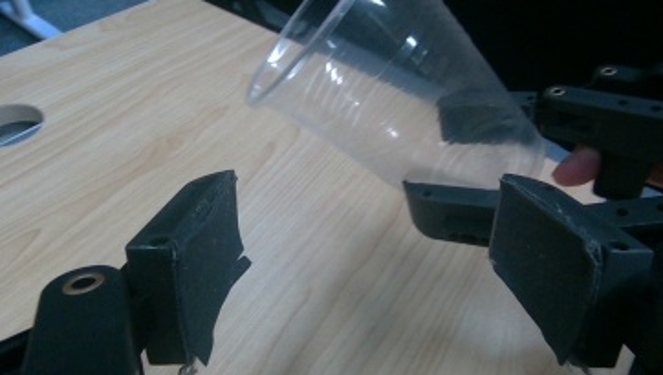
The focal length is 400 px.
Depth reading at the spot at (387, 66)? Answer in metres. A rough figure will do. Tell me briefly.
Roughly 0.12 metres.
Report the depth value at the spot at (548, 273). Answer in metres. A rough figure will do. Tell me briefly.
Maybe 0.08 metres.
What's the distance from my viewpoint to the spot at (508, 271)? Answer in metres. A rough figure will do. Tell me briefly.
The depth is 0.09 metres.
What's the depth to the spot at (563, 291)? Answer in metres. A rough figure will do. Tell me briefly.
0.07 metres or so.
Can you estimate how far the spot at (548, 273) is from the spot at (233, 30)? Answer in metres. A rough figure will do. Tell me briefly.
They're about 0.42 metres apart.
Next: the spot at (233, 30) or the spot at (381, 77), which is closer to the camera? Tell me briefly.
The spot at (381, 77) sits closer.
